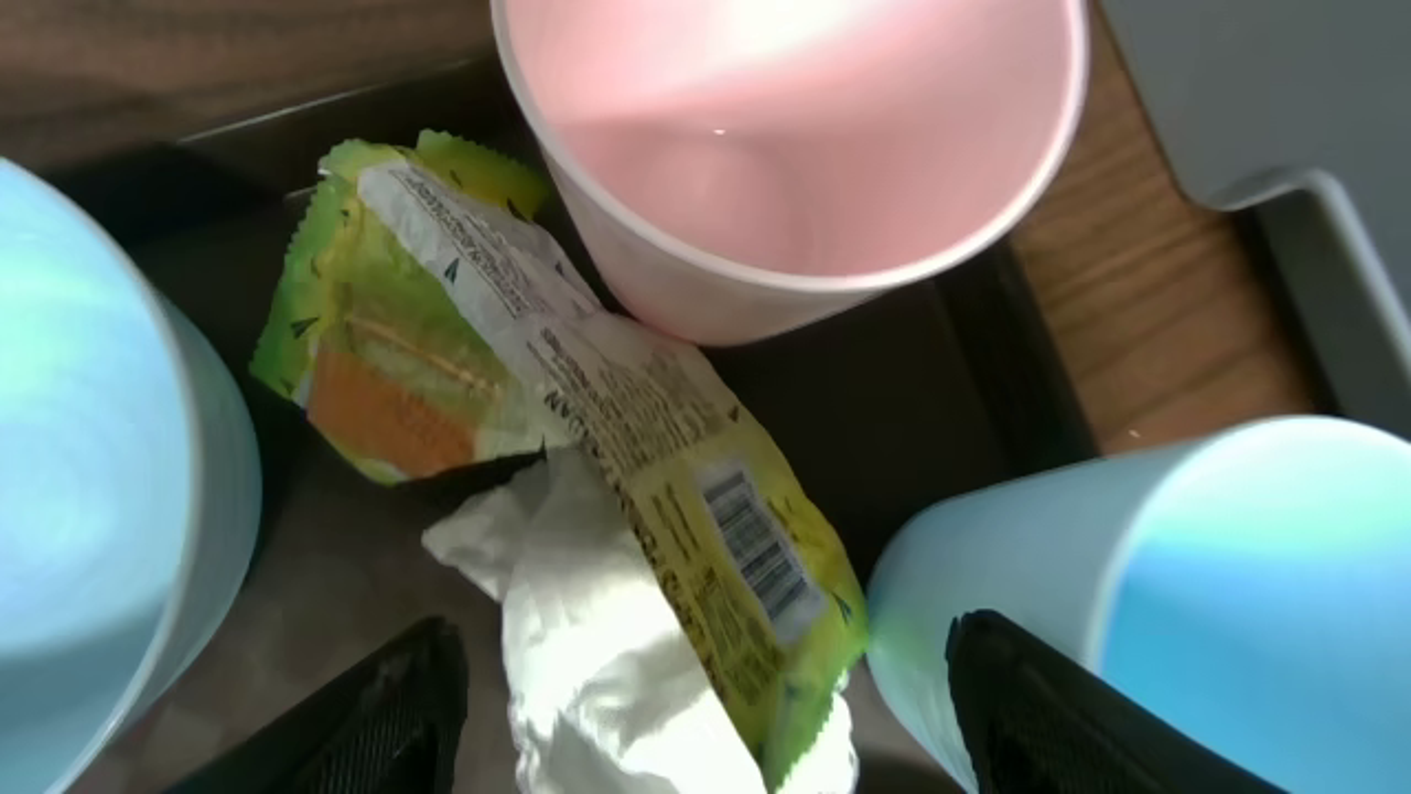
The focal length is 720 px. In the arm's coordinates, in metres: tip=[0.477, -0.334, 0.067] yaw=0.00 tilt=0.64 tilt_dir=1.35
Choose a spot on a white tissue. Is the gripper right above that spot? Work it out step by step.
White tissue: at (620, 724)
Going straight down, the gripper lands at: (693, 639)
Error right in the image: about -0.009 m
Error up in the image: about -0.021 m
Image right, in the arm's axes = (cos(yaw), sin(yaw)) = (cos(0.00), sin(0.00)) = (1.000, 0.000)
Image up, in the arm's axes = (-sin(yaw), cos(yaw)) = (0.000, 1.000)
Move = error right * image right + error up * image up = -0.009 * (1.000, 0.000) + (-0.021) * (0.000, 1.000) = (-0.009, -0.021) m
Goal = tip + move = (0.477, -0.334) + (-0.009, -0.021) = (0.468, -0.355) m
Length of the move = sqrt((-0.009)^2 + (-0.021)^2) = 0.023 m
Lined up (within 0.02 m)? 0.023 >= 0.02, so no
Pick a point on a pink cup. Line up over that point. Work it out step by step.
Pink cup: at (805, 210)
Going straight down, the gripper lands at: (693, 639)
Error right in the image: about 0.030 m
Error up in the image: about 0.086 m
Image right, in the arm's axes = (cos(yaw), sin(yaw)) = (cos(0.00), sin(0.00)) = (1.000, 0.000)
Image up, in the arm's axes = (-sin(yaw), cos(yaw)) = (0.000, 1.000)
Move = error right * image right + error up * image up = 0.030 * (1.000, 0.000) + 0.086 * (0.000, 1.000) = (0.030, 0.086) m
Goal = tip + move = (0.477, -0.334) + (0.030, 0.086) = (0.507, -0.248) m
Length of the move = sqrt(0.030^2 + 0.086^2) = 0.091 m
Lined up before moving (within 0.02 m)? 0.091 >= 0.02, so no
